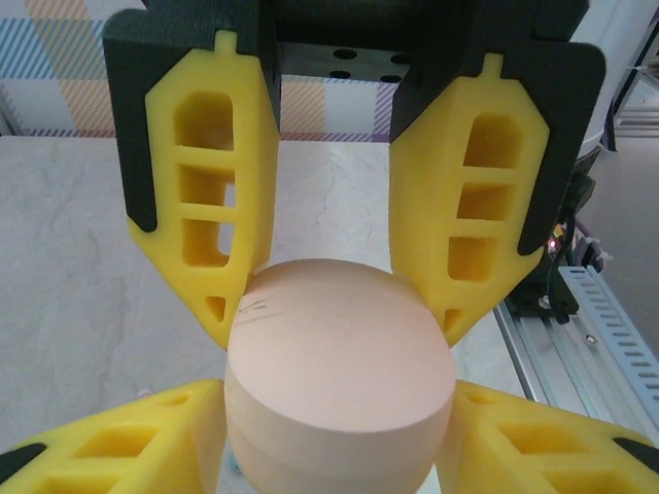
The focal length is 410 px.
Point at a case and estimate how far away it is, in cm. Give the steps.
Location: (340, 350)
Edge pixels: (226, 376), (456, 376)
Size in pixels = 456 - 226 = 230 px
Actual size: about 3.9 cm
Distance from the camera = focal length * actual size / size in pixels = 410 * 3.9 / 230 = 7.0 cm
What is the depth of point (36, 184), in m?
0.56
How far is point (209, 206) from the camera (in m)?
0.08
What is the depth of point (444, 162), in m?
0.08
